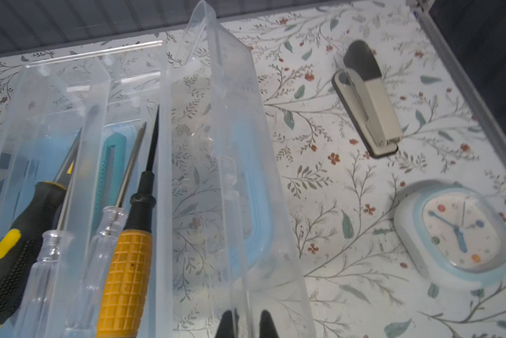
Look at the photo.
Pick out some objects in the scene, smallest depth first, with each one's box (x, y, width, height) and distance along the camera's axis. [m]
black plastic part: [344, 40, 38, 41]; 0.307 m
beige and black stapler: [332, 40, 71, 118]; 0.312 m

